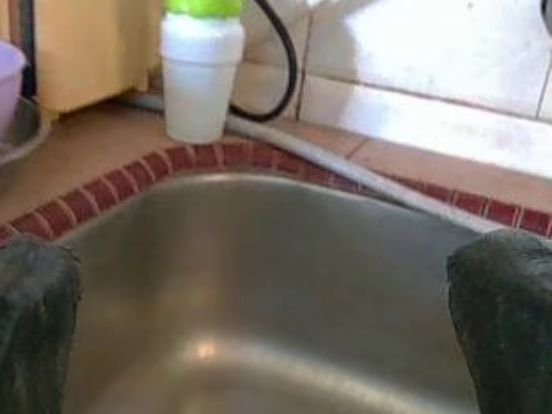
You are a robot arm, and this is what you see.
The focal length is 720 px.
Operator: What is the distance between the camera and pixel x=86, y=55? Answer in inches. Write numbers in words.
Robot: Seventeen inches.
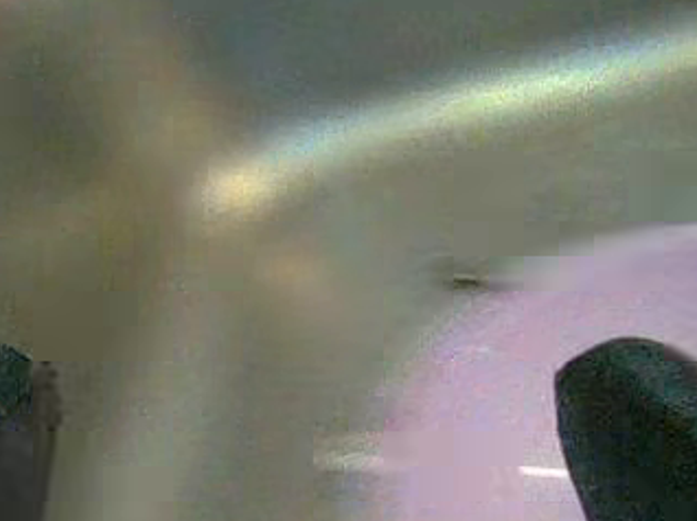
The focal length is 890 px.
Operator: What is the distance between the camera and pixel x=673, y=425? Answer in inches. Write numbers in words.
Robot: Three inches.
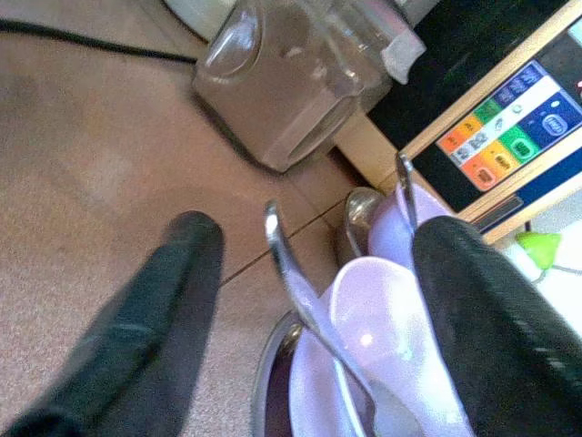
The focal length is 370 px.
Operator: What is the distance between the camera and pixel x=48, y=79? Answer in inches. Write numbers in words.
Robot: Eight inches.
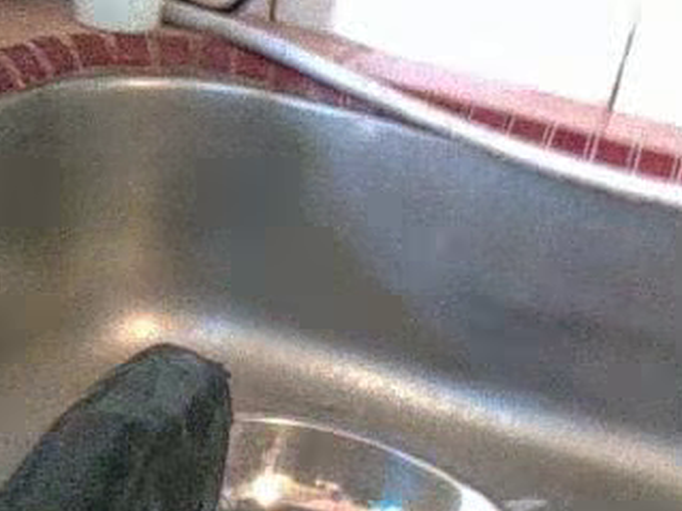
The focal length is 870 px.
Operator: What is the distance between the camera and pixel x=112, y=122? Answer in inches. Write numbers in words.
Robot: Fifteen inches.
